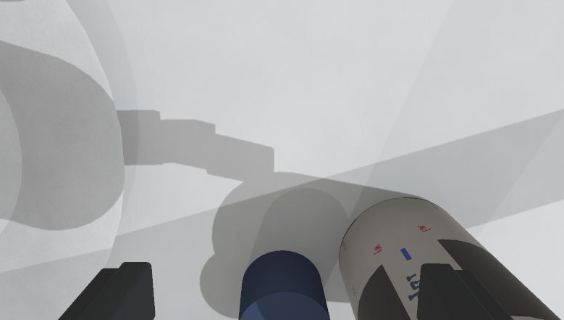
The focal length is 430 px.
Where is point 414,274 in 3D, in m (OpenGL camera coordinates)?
(0.048, -0.041, -0.157)

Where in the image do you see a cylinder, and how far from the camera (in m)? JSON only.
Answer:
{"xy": [283, 298], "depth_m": 0.194}

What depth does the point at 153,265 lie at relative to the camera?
0.231 meters

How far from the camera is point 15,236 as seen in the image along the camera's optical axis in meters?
0.217

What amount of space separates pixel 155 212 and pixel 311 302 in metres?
0.091

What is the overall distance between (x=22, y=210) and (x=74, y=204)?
3.1 cm

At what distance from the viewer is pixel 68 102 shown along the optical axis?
19.4 cm

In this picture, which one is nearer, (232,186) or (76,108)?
(76,108)

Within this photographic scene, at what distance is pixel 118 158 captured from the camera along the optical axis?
0.648ft

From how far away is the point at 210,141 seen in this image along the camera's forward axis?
0.703 ft

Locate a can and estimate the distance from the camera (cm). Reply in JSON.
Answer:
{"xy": [396, 260], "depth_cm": 17.0}

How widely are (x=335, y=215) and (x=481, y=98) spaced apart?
9.2 centimetres

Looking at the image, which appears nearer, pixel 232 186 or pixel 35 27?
pixel 35 27

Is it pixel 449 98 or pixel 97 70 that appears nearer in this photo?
pixel 97 70

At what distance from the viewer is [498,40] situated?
0.206 meters

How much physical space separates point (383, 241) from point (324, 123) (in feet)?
0.209

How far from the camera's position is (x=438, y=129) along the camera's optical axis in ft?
0.711

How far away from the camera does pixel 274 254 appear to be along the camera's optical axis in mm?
228

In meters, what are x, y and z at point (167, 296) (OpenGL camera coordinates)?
(-0.062, -0.074, -0.236)
